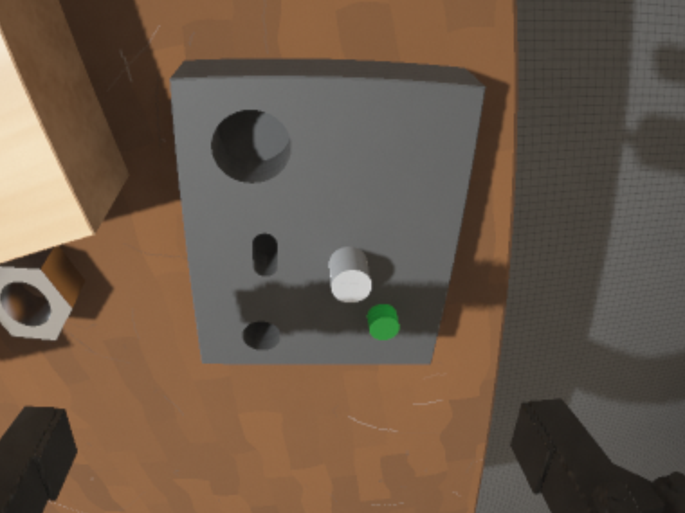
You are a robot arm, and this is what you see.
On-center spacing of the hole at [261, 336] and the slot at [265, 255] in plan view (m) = 0.032
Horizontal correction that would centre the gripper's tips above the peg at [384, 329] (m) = 0.035
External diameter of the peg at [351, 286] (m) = 0.012
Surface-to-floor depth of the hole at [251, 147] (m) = 0.015
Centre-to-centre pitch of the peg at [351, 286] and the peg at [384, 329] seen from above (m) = 0.024
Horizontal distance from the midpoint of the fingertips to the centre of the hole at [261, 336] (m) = 0.030
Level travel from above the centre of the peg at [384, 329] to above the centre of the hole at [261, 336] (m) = 0.041
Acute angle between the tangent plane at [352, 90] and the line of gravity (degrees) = 90
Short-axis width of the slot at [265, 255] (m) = 0.007
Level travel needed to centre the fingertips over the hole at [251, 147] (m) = 0.040
